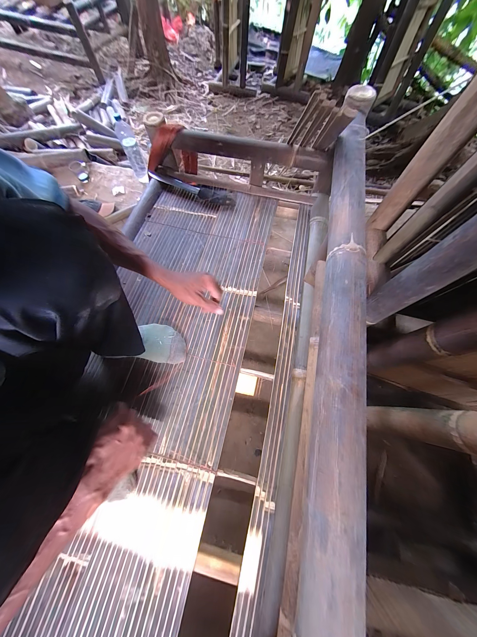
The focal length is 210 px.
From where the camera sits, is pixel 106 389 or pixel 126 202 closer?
pixel 106 389

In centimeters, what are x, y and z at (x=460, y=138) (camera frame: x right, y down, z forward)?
(38.8, -31.3, 36.4)

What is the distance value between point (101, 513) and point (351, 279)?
26.35 inches

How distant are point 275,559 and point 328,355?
42.6 cm

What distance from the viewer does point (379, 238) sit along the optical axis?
1.839ft

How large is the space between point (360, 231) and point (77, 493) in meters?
0.639

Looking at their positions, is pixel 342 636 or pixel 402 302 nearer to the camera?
pixel 342 636

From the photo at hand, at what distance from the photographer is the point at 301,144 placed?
69.0cm

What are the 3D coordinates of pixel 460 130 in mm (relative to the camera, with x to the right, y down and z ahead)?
(380, -321, 356)

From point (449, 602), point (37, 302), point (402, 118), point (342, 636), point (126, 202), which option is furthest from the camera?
point (402, 118)

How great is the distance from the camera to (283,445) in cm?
46.7

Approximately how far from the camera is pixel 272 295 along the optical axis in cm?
102.2

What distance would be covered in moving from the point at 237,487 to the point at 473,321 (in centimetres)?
80.8

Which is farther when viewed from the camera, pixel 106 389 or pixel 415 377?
pixel 415 377

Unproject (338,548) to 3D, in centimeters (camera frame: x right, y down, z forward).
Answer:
(10.7, 24.7, 22.4)

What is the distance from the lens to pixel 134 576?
0.396 m

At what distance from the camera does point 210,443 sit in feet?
1.564

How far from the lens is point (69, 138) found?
1521 mm

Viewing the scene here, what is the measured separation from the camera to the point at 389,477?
74.9cm

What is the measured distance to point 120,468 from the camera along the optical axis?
0.361 meters

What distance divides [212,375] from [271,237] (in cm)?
92.4

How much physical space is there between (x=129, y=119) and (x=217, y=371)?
2.409m

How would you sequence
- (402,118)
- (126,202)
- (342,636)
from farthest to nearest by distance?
1. (402,118)
2. (126,202)
3. (342,636)
